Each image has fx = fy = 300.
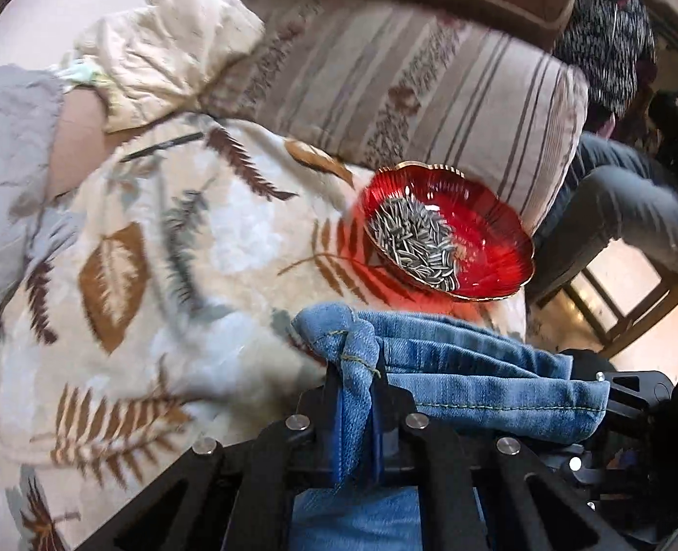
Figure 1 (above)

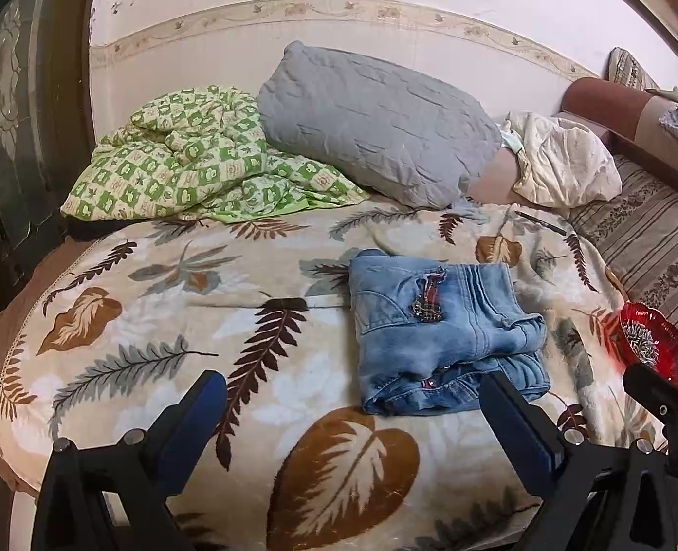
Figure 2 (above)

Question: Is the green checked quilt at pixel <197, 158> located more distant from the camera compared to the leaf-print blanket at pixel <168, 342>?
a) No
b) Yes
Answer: b) Yes

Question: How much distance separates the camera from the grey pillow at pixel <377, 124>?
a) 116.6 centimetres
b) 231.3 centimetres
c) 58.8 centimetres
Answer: c) 58.8 centimetres

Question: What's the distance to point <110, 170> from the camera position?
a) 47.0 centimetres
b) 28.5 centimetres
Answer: a) 47.0 centimetres

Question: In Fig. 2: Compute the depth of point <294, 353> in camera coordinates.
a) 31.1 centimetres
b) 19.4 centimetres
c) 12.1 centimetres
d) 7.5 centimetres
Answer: a) 31.1 centimetres

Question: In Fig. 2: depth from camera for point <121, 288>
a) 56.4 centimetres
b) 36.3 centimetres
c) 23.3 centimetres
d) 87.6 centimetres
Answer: b) 36.3 centimetres

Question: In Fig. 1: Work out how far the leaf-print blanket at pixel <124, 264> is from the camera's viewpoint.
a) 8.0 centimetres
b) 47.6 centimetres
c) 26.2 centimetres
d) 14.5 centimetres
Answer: c) 26.2 centimetres

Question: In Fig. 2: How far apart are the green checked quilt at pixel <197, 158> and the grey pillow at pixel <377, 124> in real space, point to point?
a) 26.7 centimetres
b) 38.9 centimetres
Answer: b) 38.9 centimetres

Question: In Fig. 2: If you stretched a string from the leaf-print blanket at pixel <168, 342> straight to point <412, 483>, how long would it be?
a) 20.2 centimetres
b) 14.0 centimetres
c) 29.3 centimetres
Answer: c) 29.3 centimetres

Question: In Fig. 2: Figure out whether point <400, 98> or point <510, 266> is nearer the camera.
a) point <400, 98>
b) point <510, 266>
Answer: b) point <510, 266>

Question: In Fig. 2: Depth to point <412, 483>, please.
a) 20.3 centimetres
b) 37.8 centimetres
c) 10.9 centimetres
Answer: a) 20.3 centimetres

